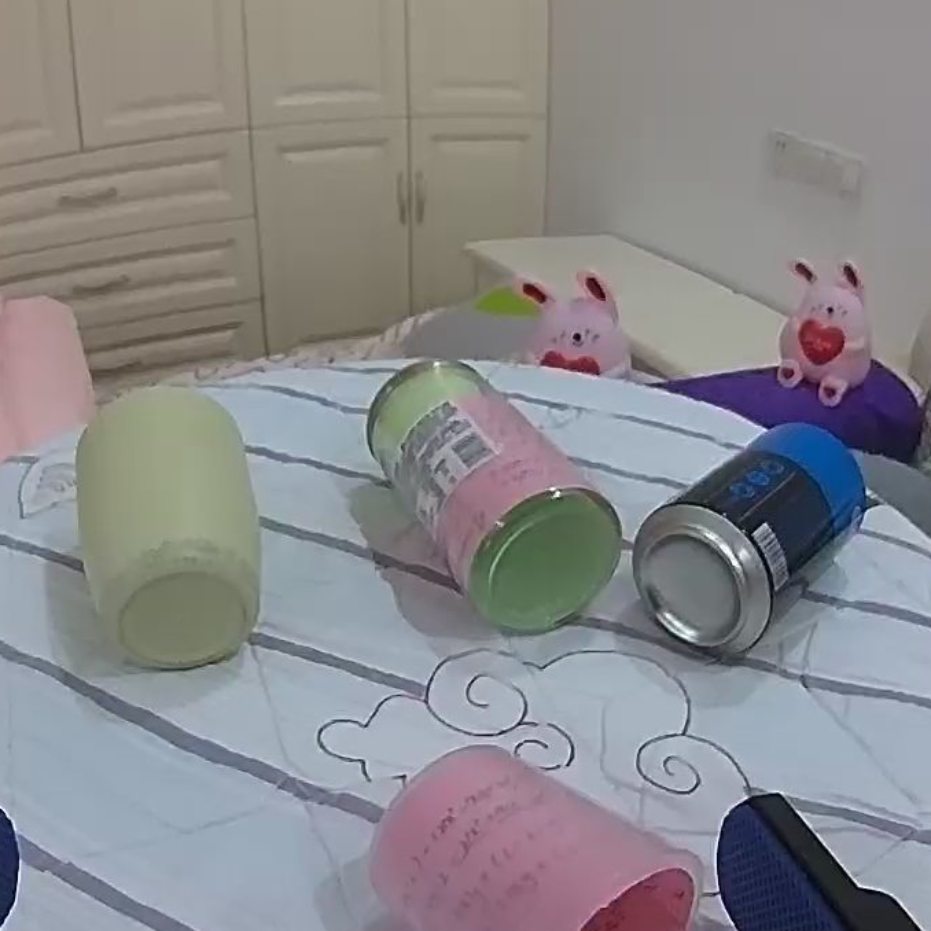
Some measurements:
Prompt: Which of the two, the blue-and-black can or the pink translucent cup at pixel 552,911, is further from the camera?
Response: The blue-and-black can

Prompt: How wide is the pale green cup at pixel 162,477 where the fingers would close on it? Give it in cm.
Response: 6.8 centimetres

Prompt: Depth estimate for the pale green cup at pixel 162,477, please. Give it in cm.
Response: 31.9 centimetres

